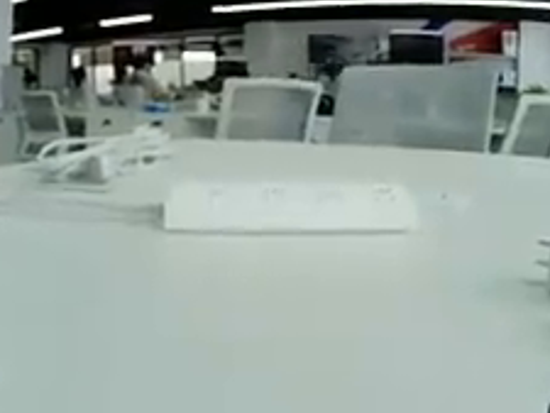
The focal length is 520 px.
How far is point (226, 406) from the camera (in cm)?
17.2
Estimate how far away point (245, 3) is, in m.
4.762
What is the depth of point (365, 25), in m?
4.866
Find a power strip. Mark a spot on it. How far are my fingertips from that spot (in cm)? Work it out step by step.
Where the fingertips would meet: pixel (302, 398), depth ≈ 12.8 cm
Power strip: pixel (289, 206), depth ≈ 40.1 cm
Ahead = object depth - fingertip depth = 40.1 - 12.8 = 27.3 cm
Right of the fingertips ≈ 1.2 cm
Down from the fingertips ≈ -4.1 cm
Straight-line distance = sqrt(ahead^2 + right^2 + down^2) = sqrt(27.3^2 + 1.2^2 + (-4.1)^2) = 27.6 cm
